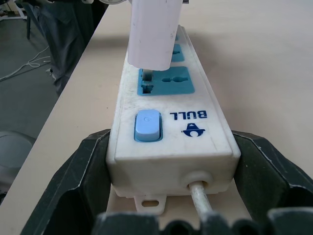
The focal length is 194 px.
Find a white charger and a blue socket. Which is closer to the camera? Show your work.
White charger: at (152, 34), depth ≈ 8.7 cm
Blue socket: at (166, 81), depth ≈ 11.6 cm
Depths: 8.7 < 11.6
Closer to the camera: white charger
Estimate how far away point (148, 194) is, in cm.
9.0
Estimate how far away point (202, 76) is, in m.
0.118
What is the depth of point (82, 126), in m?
0.151
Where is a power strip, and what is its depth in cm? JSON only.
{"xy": [171, 122], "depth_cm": 8.8}
